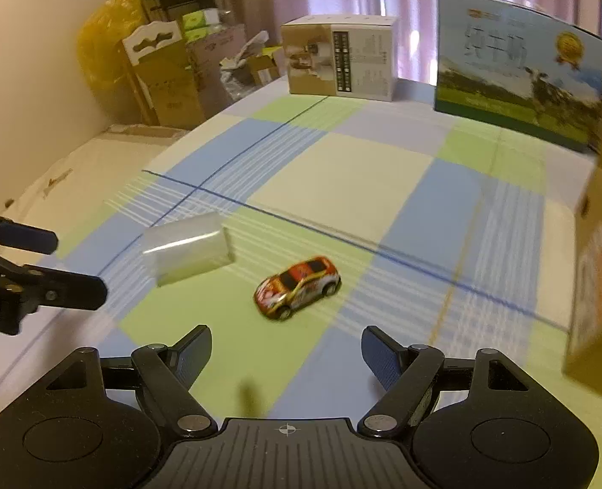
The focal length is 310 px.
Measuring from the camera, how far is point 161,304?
0.793 ft

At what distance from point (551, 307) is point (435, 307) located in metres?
0.11

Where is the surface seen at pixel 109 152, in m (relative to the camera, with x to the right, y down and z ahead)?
(-0.817, -0.404, 1.154)

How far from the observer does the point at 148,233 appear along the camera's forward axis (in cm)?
26.2

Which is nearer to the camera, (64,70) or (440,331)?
(440,331)

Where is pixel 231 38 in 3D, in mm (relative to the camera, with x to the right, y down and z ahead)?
(-267, -827, 1067)

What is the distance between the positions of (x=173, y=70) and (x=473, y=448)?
48.31 inches

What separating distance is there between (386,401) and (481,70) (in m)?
0.47

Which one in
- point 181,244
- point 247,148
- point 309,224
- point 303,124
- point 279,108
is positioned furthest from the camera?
point 279,108

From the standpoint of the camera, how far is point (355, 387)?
0.18m

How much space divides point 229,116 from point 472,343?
1.541 feet

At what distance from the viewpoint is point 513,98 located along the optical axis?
14.10 inches

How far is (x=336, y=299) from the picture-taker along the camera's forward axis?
0.762 ft

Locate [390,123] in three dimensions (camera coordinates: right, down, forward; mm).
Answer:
(126, -169, 414)

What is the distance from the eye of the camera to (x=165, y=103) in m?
1.08

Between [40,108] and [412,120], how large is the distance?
1.57 meters

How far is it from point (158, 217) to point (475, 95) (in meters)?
0.46

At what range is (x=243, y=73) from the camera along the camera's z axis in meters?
1.01

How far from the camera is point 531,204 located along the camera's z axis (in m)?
0.28

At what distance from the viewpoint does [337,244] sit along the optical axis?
26.9 centimetres

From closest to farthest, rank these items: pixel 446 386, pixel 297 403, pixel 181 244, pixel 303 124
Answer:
1. pixel 446 386
2. pixel 297 403
3. pixel 181 244
4. pixel 303 124

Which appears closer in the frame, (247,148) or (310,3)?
(247,148)

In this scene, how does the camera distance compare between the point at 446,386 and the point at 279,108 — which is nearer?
the point at 446,386
